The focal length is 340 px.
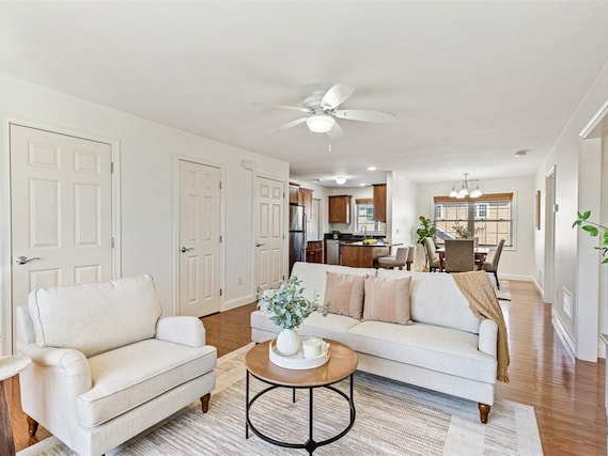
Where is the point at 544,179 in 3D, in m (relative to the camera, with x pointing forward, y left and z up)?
(5.57, -4.00, 0.80)

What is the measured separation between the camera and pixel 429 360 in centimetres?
219

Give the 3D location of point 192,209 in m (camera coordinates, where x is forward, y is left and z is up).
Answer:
(4.23, 1.40, 0.23)

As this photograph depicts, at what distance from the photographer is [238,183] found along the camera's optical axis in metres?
4.93

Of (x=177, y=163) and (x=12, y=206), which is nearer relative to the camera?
(x=12, y=206)

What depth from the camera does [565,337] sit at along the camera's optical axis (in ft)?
11.5

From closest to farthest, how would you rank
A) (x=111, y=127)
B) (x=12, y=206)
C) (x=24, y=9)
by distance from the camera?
(x=24, y=9), (x=12, y=206), (x=111, y=127)

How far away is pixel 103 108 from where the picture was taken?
3.22m

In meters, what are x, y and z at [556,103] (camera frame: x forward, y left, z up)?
(3.02, -2.27, 1.13)

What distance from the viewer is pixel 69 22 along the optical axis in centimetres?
186

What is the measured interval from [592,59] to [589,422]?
2.35 meters

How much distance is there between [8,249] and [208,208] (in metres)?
2.15

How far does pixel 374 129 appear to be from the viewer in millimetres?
3871

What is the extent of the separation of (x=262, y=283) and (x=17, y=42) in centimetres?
415

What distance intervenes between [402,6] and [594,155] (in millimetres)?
2513

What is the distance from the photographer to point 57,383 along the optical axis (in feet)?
5.52

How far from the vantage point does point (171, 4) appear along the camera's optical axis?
5.58 ft

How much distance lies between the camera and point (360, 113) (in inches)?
102

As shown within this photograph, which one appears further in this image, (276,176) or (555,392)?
(276,176)

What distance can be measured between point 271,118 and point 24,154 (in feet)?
7.02

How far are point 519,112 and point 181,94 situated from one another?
3.18m

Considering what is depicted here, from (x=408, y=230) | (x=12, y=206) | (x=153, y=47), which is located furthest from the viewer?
(x=408, y=230)
